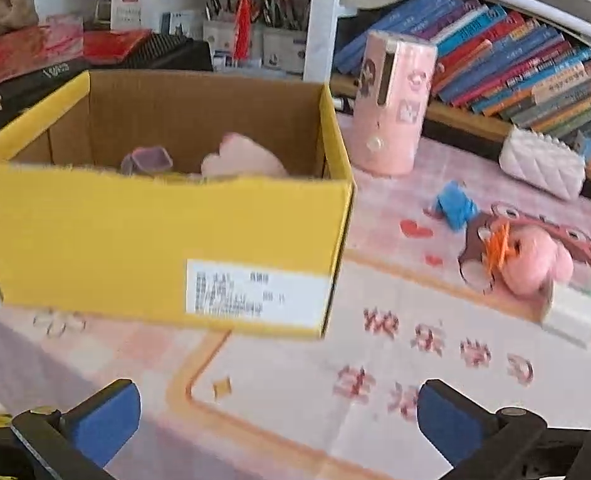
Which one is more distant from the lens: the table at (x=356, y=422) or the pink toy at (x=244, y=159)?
the pink toy

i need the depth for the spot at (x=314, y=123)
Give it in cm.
43.9 cm

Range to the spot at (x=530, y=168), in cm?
57.9 cm

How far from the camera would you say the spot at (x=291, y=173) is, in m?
0.468 m

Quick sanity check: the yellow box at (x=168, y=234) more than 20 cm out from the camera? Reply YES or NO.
YES

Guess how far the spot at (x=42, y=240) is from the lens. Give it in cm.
26.5 cm

